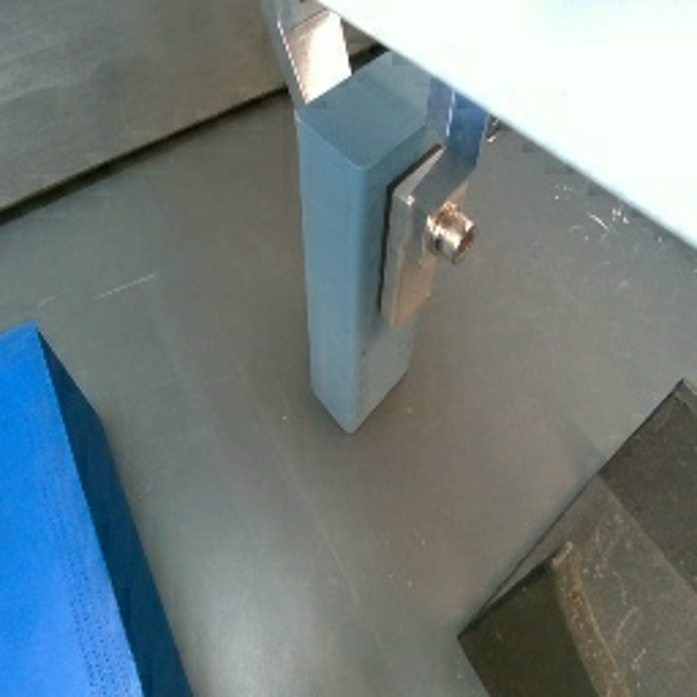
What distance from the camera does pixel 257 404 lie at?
0.615 ft

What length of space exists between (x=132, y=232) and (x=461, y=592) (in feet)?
0.684

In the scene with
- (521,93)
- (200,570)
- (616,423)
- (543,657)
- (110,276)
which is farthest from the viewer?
(110,276)

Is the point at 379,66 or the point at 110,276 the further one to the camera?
the point at 110,276

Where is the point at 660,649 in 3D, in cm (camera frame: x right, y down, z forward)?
(10.9, 7.6, 14.4)

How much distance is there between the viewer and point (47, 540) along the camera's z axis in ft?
0.365

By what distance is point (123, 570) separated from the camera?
0.122 metres

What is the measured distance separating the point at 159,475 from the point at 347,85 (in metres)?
0.131

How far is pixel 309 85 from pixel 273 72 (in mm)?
169

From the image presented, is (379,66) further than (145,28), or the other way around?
(145,28)

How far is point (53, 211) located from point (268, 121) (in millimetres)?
132

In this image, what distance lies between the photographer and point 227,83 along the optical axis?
10.54 inches

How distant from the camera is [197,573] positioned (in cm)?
15.6

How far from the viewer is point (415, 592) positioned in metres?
0.156

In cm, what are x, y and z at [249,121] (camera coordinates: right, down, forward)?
(-5.9, -11.3, 27.7)

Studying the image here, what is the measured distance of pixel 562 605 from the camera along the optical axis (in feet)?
0.296

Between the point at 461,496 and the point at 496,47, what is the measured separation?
0.134 meters

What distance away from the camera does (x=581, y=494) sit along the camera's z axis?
16.7 cm

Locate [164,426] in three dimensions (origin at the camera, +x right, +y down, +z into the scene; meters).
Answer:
(-0.075, 0.024, 0.182)

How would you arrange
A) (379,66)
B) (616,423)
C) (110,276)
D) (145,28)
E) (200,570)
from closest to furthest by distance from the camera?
(379,66) < (200,570) < (616,423) < (110,276) < (145,28)

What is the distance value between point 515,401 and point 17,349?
0.193 meters

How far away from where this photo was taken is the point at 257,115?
280 millimetres

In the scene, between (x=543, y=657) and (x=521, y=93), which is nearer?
(x=521, y=93)
